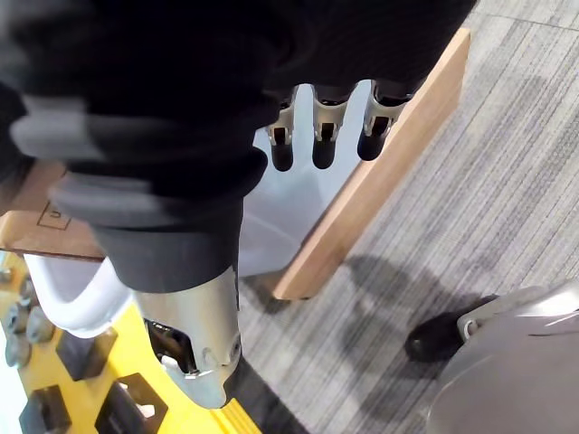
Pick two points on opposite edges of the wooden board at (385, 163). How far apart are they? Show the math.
Actual size ≈ 51.4 cm
Opposite edges: (278, 298), (465, 65)
Size in pixels = √((465 - 278)² + (298 - 65)²) = 299 px
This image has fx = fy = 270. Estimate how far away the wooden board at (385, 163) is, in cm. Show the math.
Depth = focal length × actual size / size in pixels = 270 × 51.4 / 299 = 46.4 cm
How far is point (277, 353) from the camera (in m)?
0.661
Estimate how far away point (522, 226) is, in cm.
49.2
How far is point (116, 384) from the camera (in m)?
0.502
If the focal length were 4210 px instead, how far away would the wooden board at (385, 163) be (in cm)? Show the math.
Depth = focal length × actual size / size in pixels = 4210 × 51.4 / 299 = 723.7 cm
